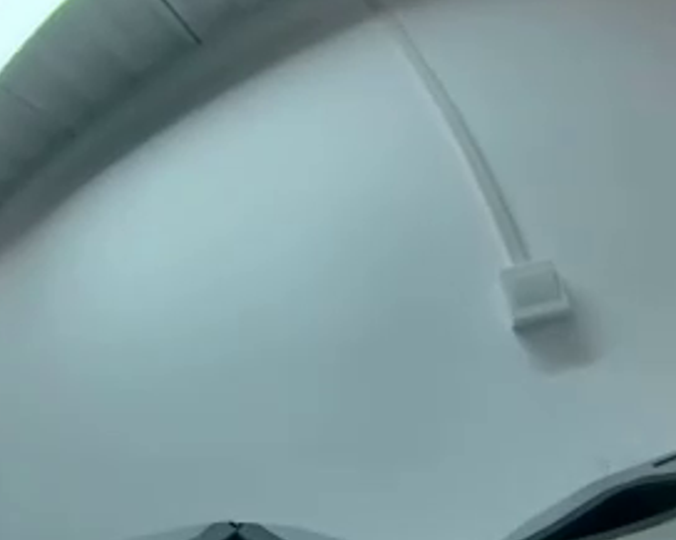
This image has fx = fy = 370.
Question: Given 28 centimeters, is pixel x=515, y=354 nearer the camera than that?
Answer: nope

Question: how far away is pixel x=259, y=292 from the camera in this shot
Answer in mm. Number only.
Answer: 758

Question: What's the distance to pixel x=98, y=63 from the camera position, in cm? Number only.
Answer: 118.8

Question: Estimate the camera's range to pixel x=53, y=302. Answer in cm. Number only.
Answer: 99.7

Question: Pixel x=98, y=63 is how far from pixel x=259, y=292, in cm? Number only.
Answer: 119.6

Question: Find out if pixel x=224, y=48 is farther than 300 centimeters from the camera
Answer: nope

